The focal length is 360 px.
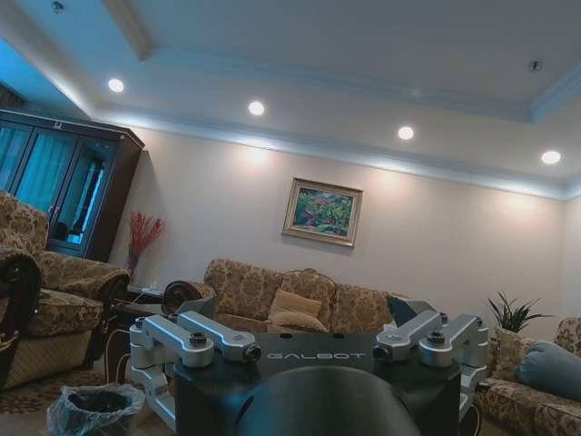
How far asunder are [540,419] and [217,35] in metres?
3.262

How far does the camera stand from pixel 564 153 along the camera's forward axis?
340.5cm

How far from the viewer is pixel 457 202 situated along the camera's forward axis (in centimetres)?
390.4

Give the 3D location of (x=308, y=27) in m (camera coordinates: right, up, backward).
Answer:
(0.165, 1.437, -2.628)

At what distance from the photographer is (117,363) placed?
5.192 ft

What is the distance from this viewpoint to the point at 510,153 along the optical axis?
11.792 feet

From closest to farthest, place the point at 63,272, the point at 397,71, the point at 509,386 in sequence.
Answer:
the point at 509,386 < the point at 63,272 < the point at 397,71

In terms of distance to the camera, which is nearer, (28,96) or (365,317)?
(365,317)

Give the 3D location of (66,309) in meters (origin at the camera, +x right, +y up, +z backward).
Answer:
(-1.139, -0.461, -1.830)

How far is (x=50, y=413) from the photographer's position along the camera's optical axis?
1070mm

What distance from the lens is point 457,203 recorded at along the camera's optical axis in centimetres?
390.1

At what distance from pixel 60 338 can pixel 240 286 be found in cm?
171.0

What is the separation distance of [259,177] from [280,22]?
173.9 centimetres

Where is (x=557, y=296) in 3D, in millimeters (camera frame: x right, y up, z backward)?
(2814, -787, -3640)

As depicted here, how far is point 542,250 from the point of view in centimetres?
375.8

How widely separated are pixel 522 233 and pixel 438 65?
2193mm

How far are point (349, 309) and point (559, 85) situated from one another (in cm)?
246.1

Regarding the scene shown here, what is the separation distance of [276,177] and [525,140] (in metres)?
2.480

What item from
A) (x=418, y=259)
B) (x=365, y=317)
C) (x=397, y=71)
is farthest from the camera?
(x=418, y=259)

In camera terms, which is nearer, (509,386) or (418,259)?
(509,386)

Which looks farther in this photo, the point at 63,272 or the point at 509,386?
the point at 63,272

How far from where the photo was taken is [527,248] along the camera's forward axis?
376.6cm

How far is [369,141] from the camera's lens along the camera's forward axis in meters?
3.932
